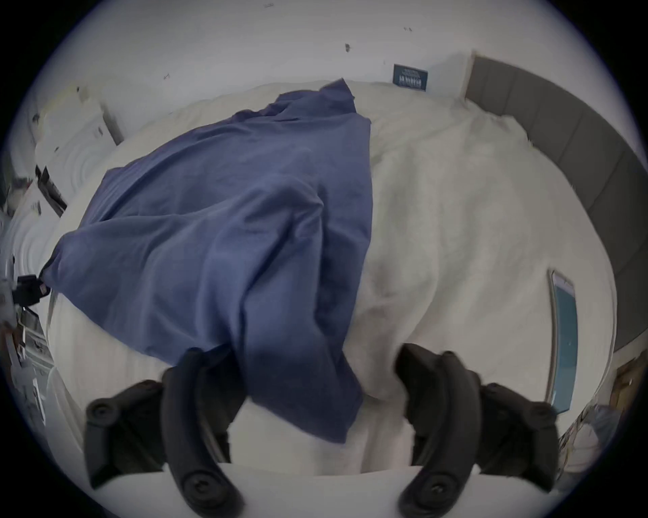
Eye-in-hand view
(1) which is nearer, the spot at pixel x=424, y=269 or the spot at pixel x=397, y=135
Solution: spot at pixel x=424, y=269
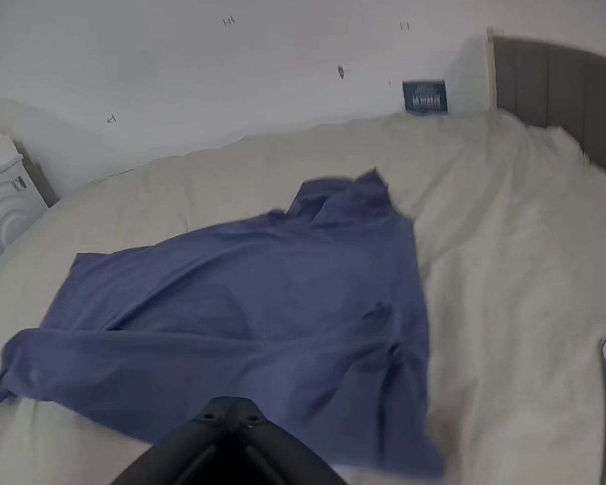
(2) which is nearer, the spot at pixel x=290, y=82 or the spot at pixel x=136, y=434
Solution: spot at pixel x=136, y=434
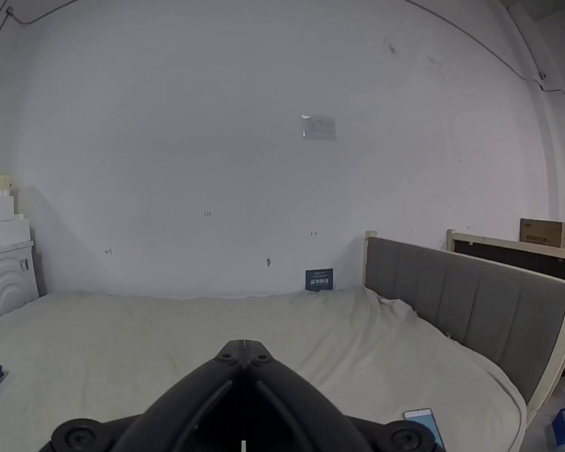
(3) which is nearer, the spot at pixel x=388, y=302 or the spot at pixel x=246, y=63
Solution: spot at pixel x=388, y=302
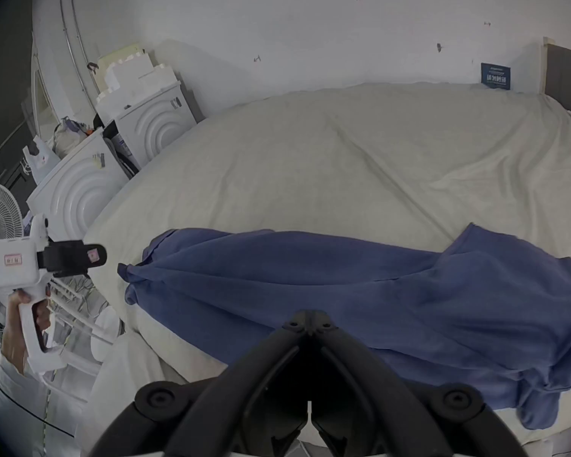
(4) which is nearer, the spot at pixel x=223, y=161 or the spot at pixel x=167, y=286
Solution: spot at pixel x=167, y=286
